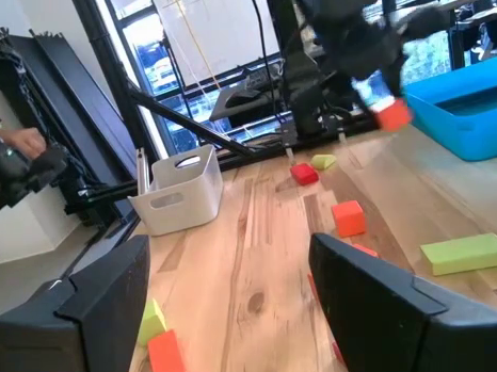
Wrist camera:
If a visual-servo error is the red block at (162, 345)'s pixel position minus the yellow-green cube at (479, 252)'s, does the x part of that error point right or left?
left
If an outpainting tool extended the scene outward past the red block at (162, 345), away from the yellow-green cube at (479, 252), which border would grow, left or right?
left
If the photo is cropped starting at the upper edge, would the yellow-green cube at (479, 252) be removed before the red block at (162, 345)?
yes
